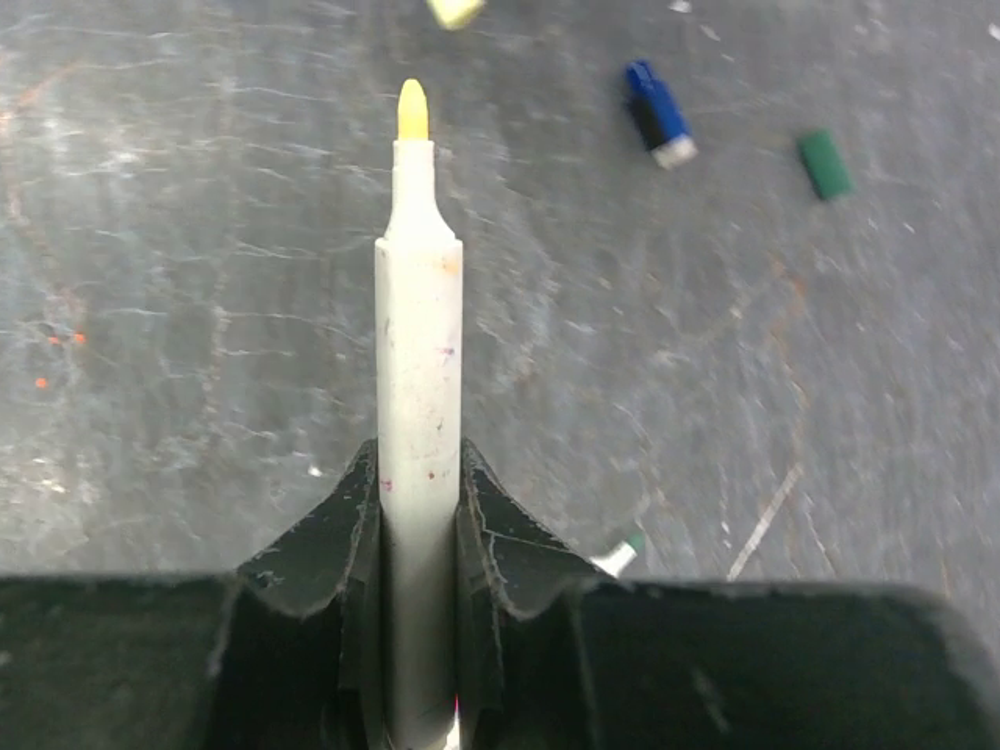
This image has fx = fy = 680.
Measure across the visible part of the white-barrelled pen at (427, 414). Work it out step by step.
True size ≈ 1.2 cm
Edges: (378, 414), (460, 414)
Size in the image = 460 - 378 = 82 px
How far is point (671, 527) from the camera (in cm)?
26.6
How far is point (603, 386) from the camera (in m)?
0.254
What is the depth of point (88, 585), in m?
0.035
